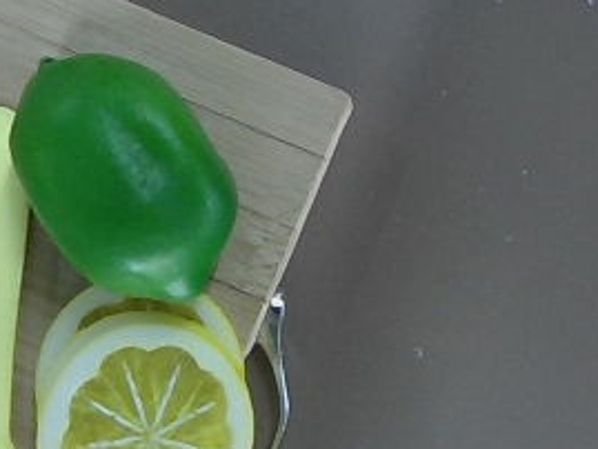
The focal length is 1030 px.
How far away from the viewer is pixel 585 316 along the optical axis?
31.1cm

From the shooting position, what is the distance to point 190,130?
0.27m

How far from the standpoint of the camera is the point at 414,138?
0.31 metres

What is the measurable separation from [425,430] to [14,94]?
0.16 meters

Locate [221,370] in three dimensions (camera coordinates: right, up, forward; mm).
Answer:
(-21, -39, 285)

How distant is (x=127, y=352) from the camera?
287 millimetres

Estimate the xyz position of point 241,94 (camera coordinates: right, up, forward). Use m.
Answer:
(-0.017, 0.038, 0.299)

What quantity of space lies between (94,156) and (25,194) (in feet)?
0.15

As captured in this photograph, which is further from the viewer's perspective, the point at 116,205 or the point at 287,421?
the point at 287,421

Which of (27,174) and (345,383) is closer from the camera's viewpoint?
(27,174)

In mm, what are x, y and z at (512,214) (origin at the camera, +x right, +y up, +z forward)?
(65, 3, 311)

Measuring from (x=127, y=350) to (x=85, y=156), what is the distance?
0.06 m

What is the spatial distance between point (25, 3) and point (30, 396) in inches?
4.49

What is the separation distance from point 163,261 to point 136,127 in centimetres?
3.4

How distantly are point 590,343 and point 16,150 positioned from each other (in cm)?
17.5

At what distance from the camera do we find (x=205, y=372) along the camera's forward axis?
0.28 metres

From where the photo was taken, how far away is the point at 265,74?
0.30 metres

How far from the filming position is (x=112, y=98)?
260 mm

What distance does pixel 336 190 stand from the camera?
313 millimetres

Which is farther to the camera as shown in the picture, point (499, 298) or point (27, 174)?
point (499, 298)

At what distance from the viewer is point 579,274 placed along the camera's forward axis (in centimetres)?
31.1
